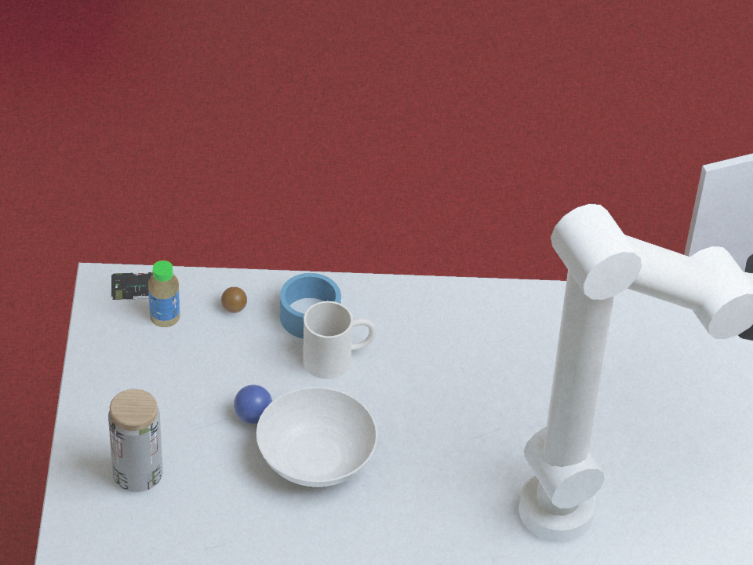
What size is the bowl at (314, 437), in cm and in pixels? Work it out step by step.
True size ≈ 17.1 cm
Edges: (256, 437), (377, 437)
Apparent size = 377 − 256 = 121 px
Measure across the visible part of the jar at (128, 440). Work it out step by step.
True size ≈ 7.0 cm
Edges: (109, 442), (160, 438)
Apparent size = √((160 − 109)² + (442 − 438)²) = 51 px
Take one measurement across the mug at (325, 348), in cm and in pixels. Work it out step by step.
True size ≈ 11.1 cm
Edges: (311, 374), (348, 309)
Apparent size = √((348 − 311)² + (374 − 309)²) = 75 px
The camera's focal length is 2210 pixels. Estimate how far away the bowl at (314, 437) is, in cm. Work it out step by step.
Depth = focal length × true size ÷ apparent size = 2210 × 17.1 ÷ 121 = 312.3 cm
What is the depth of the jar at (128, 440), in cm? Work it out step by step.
Depth = focal length × true size ÷ apparent size = 2210 × 7.0 ÷ 51 = 303.3 cm
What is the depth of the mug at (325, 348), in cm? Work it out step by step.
Depth = focal length × true size ÷ apparent size = 2210 × 11.1 ÷ 75 = 327.1 cm
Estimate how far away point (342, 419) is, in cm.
318.3
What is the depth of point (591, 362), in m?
2.827
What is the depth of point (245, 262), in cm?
442.3
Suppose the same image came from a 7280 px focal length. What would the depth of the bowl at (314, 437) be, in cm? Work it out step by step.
Depth = focal length × true size ÷ apparent size = 7280 × 17.1 ÷ 121 = 1028.8 cm
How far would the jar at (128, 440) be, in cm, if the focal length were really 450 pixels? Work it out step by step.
Depth = focal length × true size ÷ apparent size = 450 × 7.0 ÷ 51 = 61.8 cm
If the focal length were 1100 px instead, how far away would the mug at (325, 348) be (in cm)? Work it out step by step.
Depth = focal length × true size ÷ apparent size = 1100 × 11.1 ÷ 75 = 162.8 cm
